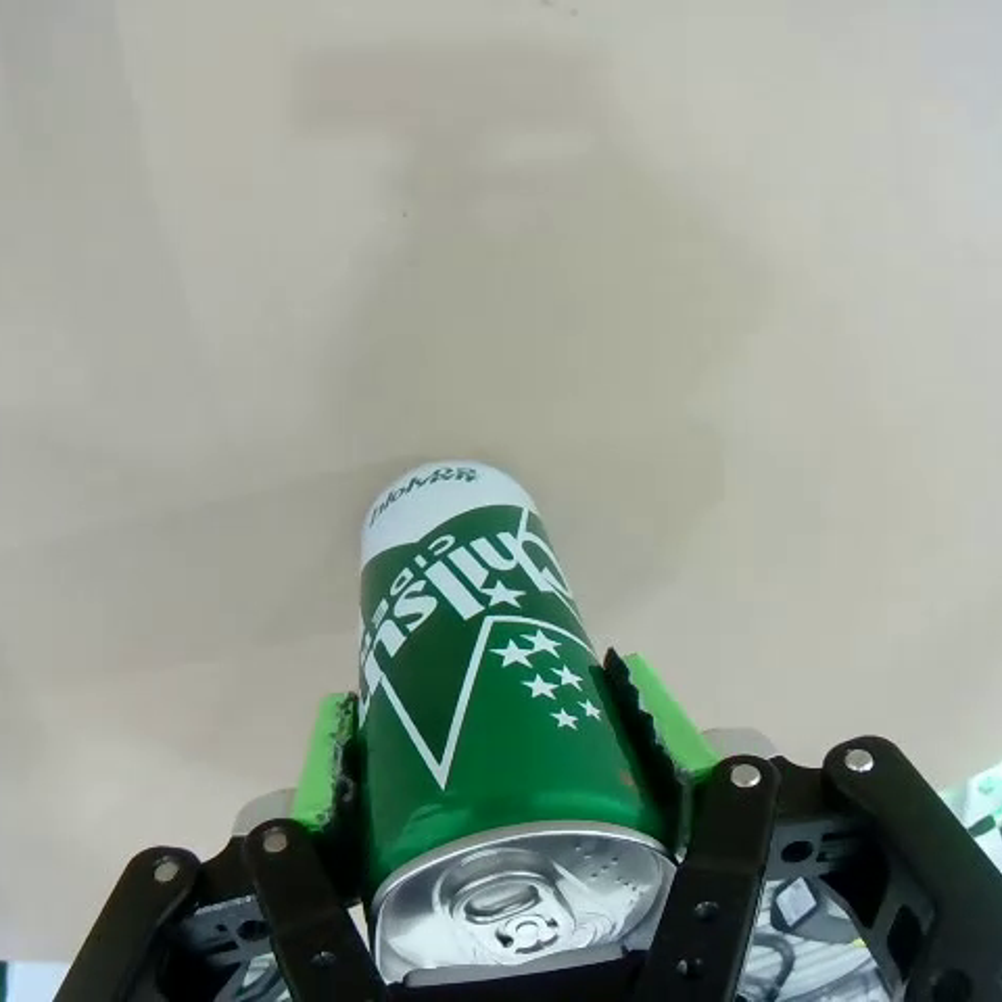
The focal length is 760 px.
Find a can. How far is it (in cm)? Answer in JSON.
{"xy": [510, 813], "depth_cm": 9.6}
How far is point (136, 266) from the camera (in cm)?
19.0
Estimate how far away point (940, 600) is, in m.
0.260
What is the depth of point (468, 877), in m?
0.094
